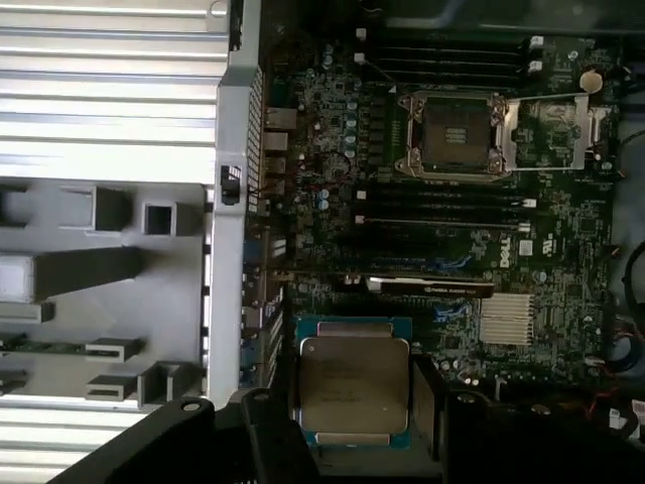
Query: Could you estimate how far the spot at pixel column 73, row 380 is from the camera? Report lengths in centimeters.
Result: 37.8 cm.
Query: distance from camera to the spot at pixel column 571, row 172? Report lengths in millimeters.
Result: 348 mm.
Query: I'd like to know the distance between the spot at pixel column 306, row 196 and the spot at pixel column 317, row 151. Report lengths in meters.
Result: 0.040 m.
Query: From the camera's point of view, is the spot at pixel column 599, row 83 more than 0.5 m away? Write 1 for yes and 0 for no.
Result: 0
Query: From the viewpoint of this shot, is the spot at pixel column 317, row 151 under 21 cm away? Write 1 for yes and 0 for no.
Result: 0
